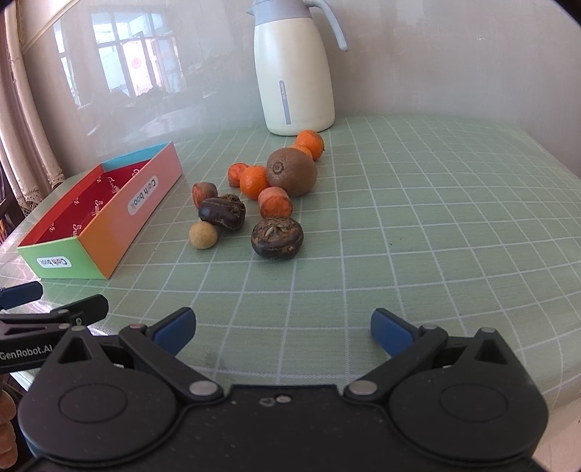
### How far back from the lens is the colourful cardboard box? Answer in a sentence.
The colourful cardboard box appears at a camera distance of 202mm.

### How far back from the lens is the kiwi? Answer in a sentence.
The kiwi appears at a camera distance of 245mm.

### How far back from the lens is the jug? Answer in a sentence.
The jug appears at a camera distance of 368mm.

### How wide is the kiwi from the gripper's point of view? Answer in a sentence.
The kiwi measures 53mm across.

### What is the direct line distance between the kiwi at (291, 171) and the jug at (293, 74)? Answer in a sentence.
Going straight from the kiwi at (291, 171) to the jug at (293, 74) covers 239mm.

